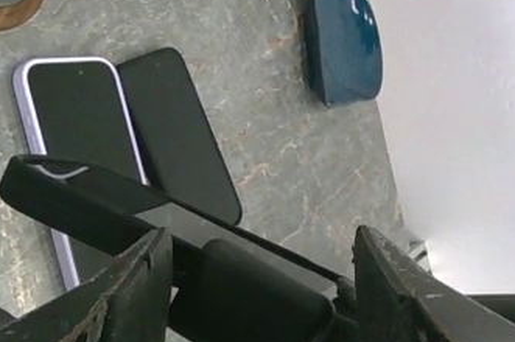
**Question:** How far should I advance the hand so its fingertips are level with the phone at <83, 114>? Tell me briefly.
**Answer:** 7.3in along the approach axis.

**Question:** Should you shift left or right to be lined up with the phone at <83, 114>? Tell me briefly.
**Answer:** From what I can see, left.

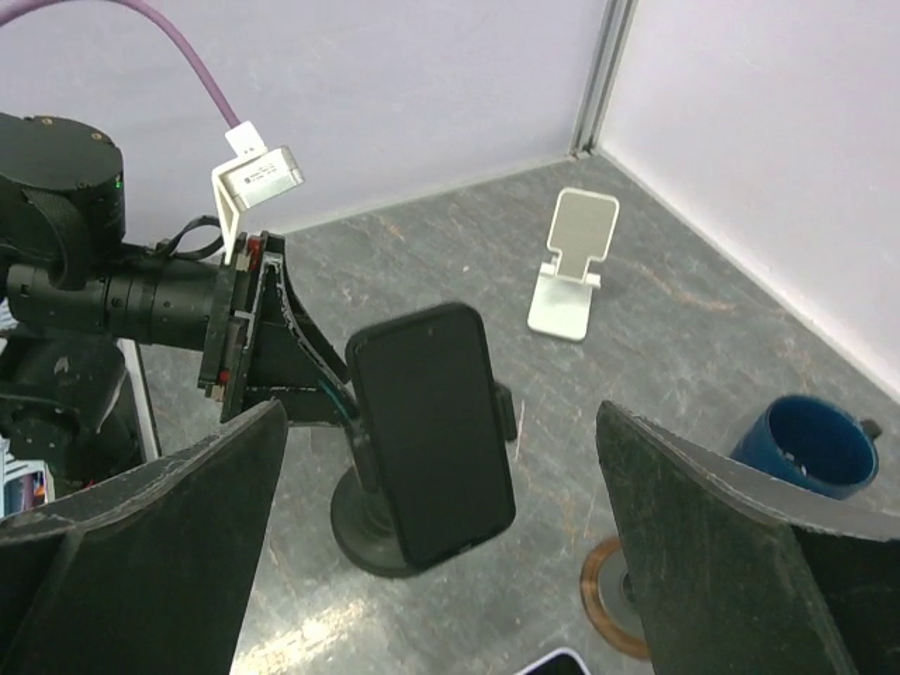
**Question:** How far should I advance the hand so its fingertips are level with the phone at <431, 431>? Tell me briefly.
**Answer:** 2.9in along the approach axis.

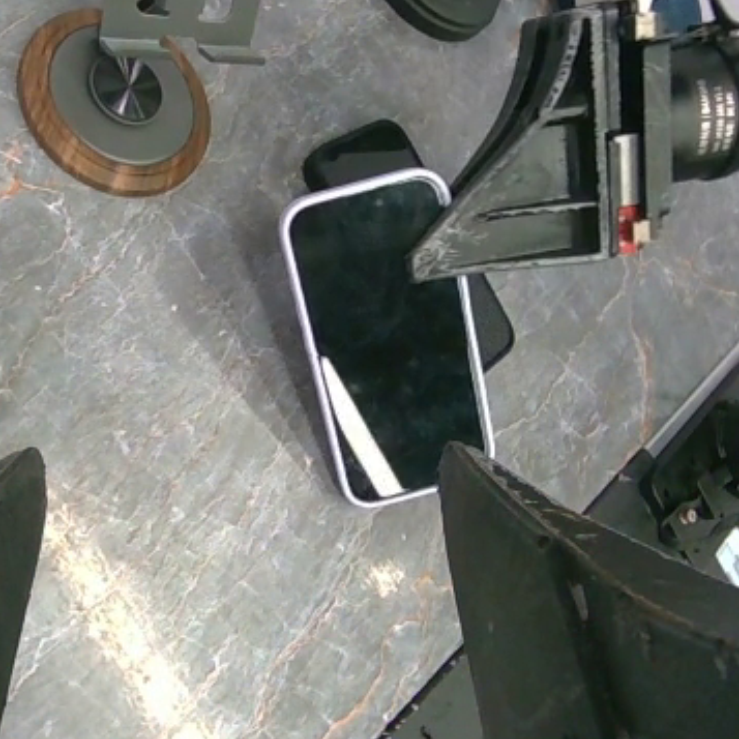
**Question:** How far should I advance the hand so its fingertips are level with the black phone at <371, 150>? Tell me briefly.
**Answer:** 11.4in along the approach axis.

